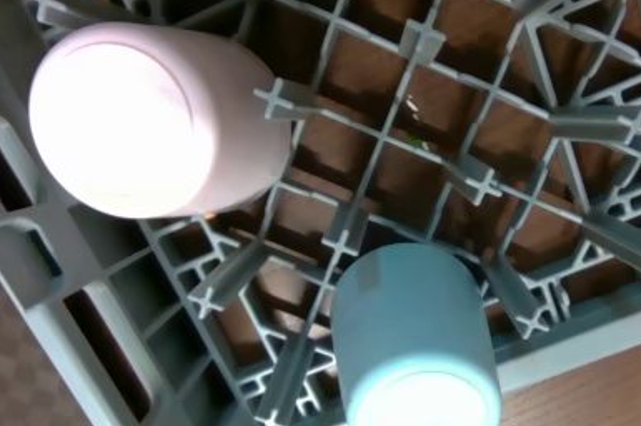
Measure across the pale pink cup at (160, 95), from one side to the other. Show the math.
Real size ≈ 5.5 cm
Edges: (160, 27), (160, 215)
Size in the image = 215 − 27 = 188 px
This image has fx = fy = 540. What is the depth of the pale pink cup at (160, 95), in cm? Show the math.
Distance = focal length × real size / size in the image = 540 × 5.5 / 188 = 15.8 cm
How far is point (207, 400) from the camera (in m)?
0.273
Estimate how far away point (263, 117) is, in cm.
19.1
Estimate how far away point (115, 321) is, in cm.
22.7
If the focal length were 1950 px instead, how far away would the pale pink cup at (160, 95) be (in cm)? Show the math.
Distance = focal length × real size / size in the image = 1950 × 5.5 / 188 = 57.0 cm
